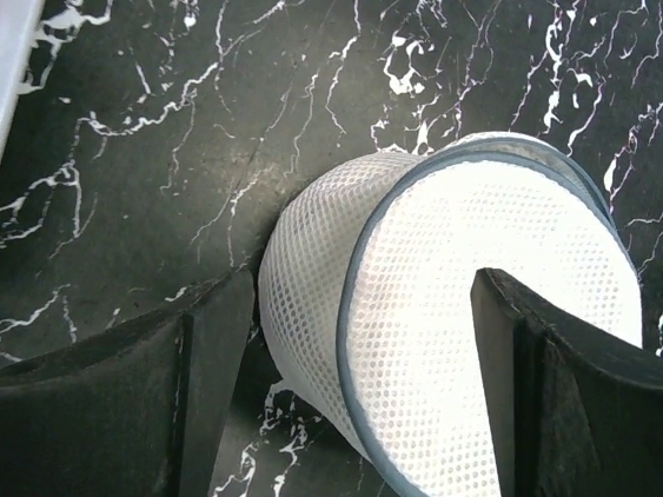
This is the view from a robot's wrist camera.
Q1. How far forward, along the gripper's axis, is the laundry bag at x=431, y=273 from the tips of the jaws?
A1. 0.039 m.

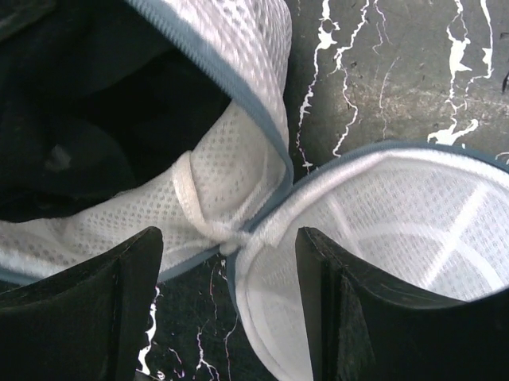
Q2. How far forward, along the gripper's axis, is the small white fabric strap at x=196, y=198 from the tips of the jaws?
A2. 0.016 m.

